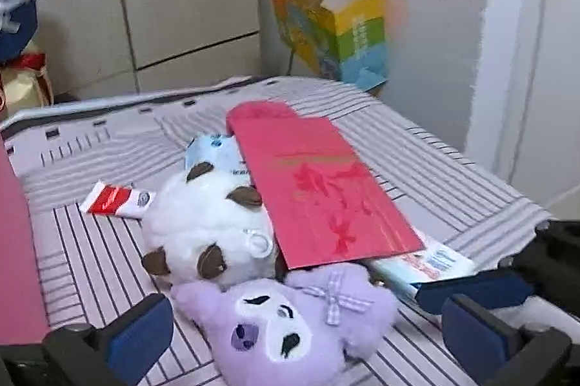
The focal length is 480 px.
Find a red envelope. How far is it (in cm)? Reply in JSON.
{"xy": [331, 191], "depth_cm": 32.9}
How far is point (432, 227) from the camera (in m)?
0.345
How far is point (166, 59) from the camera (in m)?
1.078
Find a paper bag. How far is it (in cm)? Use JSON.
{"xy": [336, 23], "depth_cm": 74.5}
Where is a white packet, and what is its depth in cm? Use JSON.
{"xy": [427, 267], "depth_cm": 28.0}
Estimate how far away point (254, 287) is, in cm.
25.0
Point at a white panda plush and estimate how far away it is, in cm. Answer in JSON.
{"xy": [210, 229], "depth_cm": 26.2}
